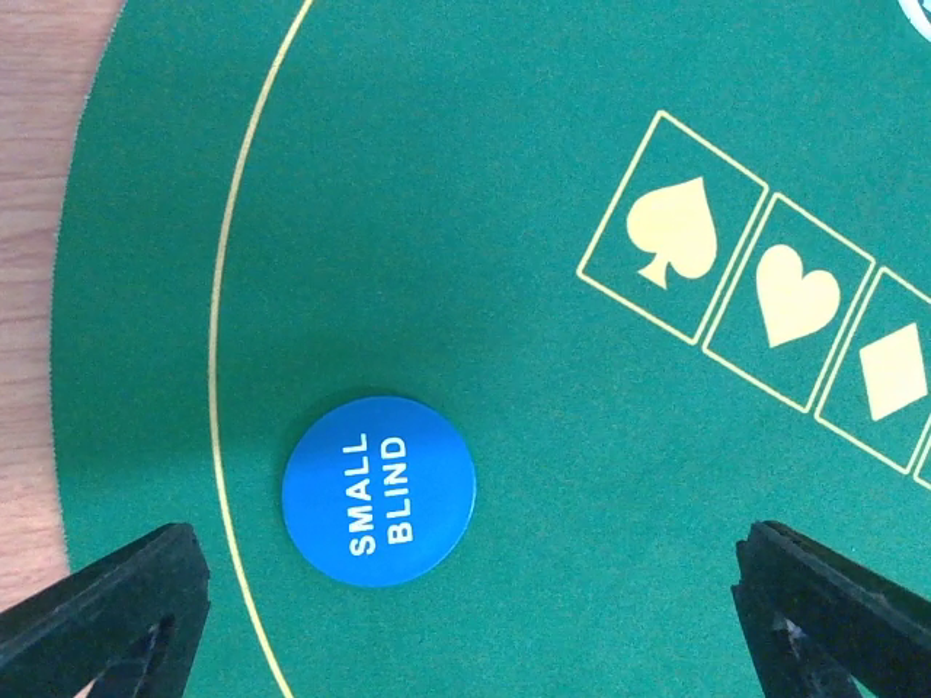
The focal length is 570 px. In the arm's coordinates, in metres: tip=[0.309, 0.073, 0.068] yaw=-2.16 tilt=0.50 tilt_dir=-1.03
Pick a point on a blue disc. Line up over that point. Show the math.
Blue disc: pixel (380, 476)
Going straight down, the gripper lands at: (422, 490)
Offset right in the image ≈ -0.011 m
Offset up in the image ≈ 0.004 m
Image right, in the arm's axes = (cos(yaw), sin(yaw)) = (cos(-2.16), sin(-2.16)) = (-0.556, -0.831)
Image up, in the arm's axes = (-sin(yaw), cos(yaw)) = (0.831, -0.556)
Move = offset right × image right + offset up × image up = -0.011 × (-0.556, -0.831) + 0.004 × (0.831, -0.556) = (0.009, 0.007) m
New position = tip + move = (0.309, 0.073) + (0.009, 0.007) = (0.318, 0.080) m
Distance to move = √(0.009² + 0.007²) = 0.011 m
Lined up to begin with (within 0.02 m)? 0.011 < 0.02, so yes
